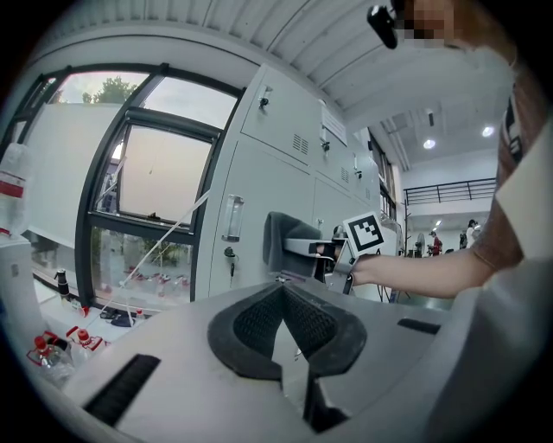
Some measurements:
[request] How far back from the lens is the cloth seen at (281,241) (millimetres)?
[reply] 265 mm
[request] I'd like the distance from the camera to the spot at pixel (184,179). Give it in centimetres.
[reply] 88.5 cm
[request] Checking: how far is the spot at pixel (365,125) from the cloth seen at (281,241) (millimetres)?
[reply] 1999 mm
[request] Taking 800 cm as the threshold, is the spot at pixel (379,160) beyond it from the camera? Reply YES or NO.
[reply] NO
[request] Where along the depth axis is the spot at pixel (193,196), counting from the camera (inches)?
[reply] 36.3 in
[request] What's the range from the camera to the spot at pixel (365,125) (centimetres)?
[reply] 130.1 cm
